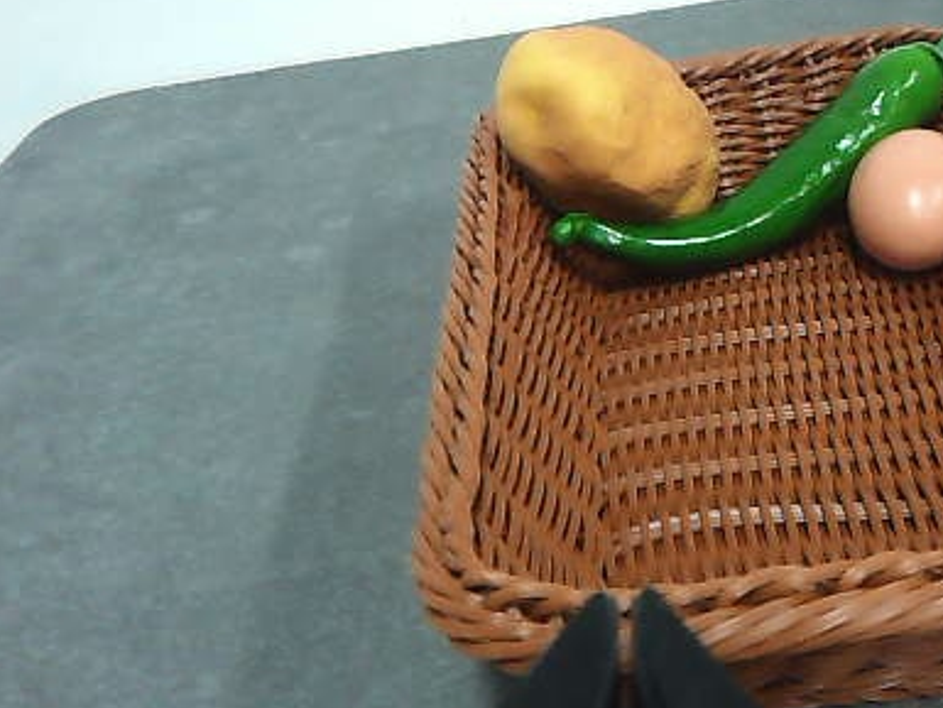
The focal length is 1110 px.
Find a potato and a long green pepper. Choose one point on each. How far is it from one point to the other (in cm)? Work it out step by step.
Potato: pixel (608, 121), depth ~ 35.7 cm
Long green pepper: pixel (767, 199), depth ~ 39.2 cm
Offset across the image ~ 5.9 cm
Depth offset = 39.2 - 35.7 = 3.5 cm
Total distance = sqrt(offset across the image**2 + depth offset**2) = sqrt(5.9**2 + 3.5**2) = 6.9 cm
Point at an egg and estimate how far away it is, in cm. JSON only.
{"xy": [912, 194], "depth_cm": 36.1}
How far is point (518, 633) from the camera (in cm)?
19.8
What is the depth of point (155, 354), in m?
0.416
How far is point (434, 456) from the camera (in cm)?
24.5
